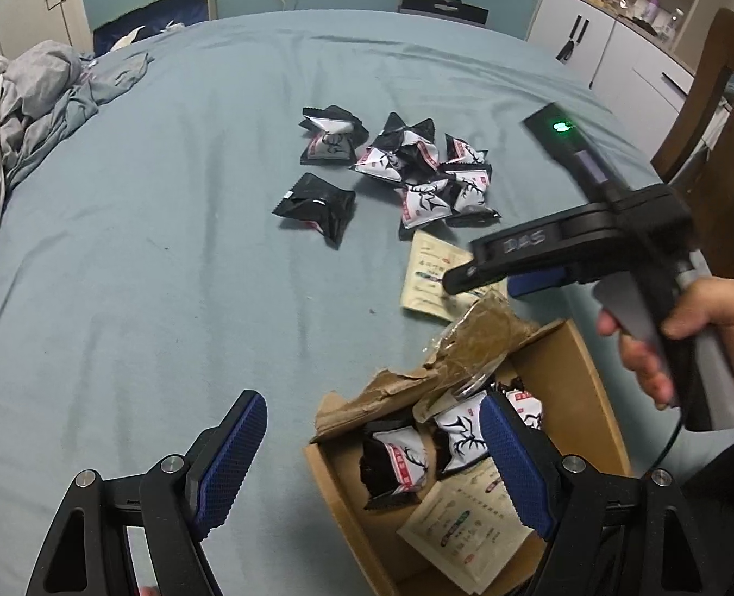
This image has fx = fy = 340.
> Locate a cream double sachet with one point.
<426, 275>
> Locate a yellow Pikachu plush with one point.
I can't see the yellow Pikachu plush here.
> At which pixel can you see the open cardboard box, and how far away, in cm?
<589, 396>, 17.5 cm
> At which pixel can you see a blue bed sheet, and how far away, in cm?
<161, 260>, 25.3 cm
